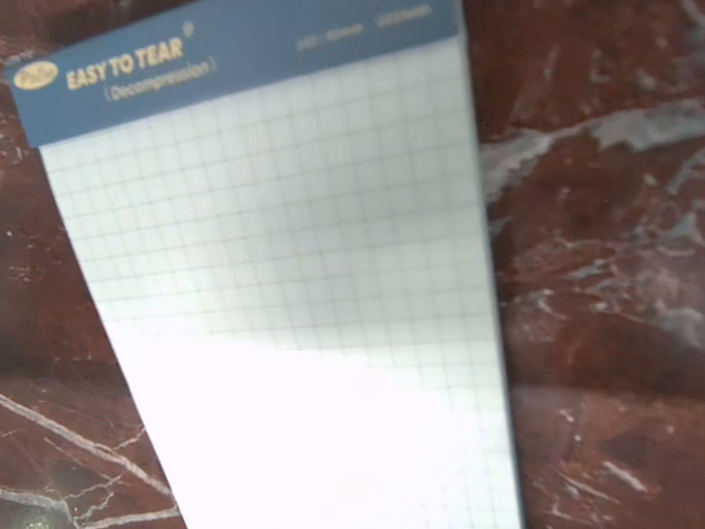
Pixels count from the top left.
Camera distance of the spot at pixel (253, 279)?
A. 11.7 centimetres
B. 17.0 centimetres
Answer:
A. 11.7 centimetres
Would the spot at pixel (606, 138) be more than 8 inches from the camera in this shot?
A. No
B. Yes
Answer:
A. No
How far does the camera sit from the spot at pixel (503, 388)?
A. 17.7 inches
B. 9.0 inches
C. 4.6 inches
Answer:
C. 4.6 inches
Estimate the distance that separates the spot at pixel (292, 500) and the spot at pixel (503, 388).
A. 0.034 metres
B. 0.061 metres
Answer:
B. 0.061 metres
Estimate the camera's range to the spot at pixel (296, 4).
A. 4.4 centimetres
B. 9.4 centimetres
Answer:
B. 9.4 centimetres
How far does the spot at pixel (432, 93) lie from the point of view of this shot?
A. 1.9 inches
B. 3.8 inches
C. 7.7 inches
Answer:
B. 3.8 inches
